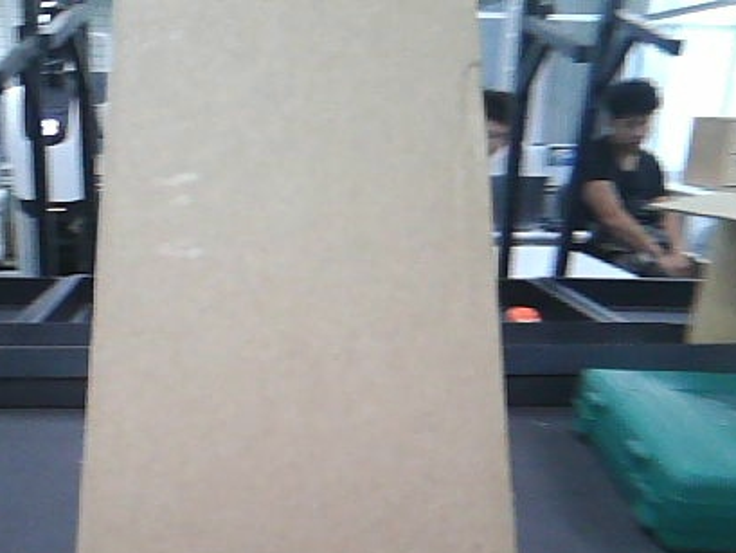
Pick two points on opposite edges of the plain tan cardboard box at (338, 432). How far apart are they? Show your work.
Actual size ≈ 4.4 cm
Opposite edges: (85, 432), (506, 432)
Apparent size = 506 - 85 = 421 px
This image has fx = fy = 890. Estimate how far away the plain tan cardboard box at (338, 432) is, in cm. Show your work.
Distance from the camera = focal length × actual size / apparent size = 890 × 4.4 / 421 = 9.3 cm
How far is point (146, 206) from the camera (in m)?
0.097
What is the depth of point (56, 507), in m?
0.833
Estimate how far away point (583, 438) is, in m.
1.022
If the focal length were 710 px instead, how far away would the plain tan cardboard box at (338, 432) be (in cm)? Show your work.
Distance from the camera = focal length × actual size / apparent size = 710 × 4.4 / 421 = 7.4 cm
